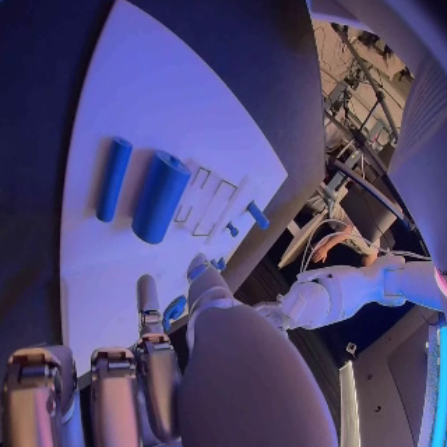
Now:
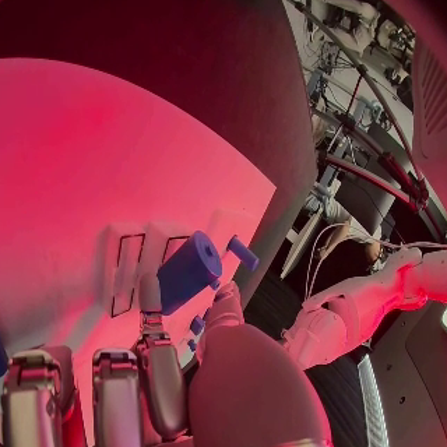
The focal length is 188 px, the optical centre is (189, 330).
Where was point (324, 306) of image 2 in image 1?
[315, 280]
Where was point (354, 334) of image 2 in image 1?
[336, 307]
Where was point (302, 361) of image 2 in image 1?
[291, 315]
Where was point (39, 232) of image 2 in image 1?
[158, 142]
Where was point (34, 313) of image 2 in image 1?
[131, 193]
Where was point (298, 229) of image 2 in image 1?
[300, 224]
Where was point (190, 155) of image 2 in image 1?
[240, 134]
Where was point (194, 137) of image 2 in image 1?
[245, 124]
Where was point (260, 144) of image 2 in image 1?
[282, 138]
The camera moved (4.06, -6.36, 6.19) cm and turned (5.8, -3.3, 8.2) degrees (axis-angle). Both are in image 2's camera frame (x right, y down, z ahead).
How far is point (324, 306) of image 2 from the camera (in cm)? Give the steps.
In image 1: (315, 280)
Lens distortion: too large to triangulate
Depth ≈ 32.0 cm
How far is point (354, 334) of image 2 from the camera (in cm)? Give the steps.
In image 1: (336, 307)
Lens distortion: too large to triangulate
Depth ≈ 28.1 cm
